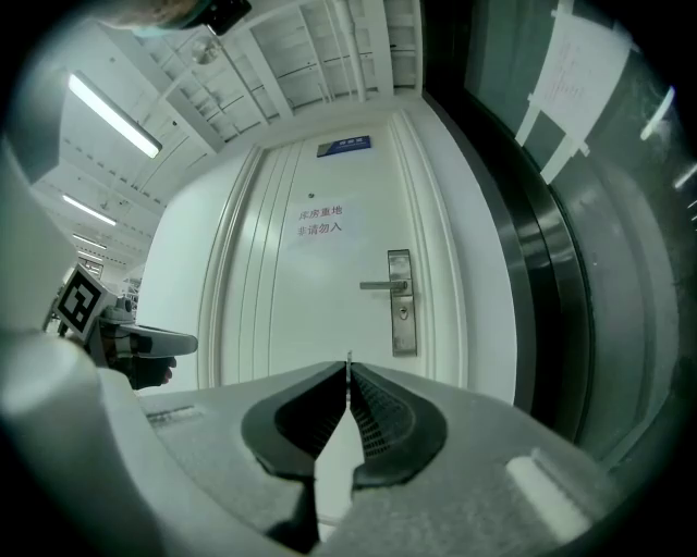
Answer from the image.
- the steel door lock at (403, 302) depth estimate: 0.469 m
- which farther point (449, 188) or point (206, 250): point (206, 250)
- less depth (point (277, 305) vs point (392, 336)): point (392, 336)
